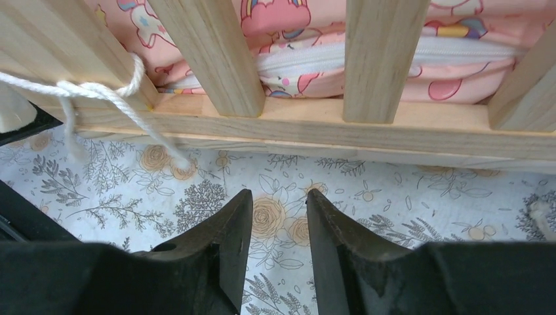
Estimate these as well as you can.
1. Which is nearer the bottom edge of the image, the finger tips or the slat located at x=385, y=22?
the finger tips
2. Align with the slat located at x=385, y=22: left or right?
right
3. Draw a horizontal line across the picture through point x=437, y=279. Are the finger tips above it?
yes
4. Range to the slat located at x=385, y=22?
3.8 inches
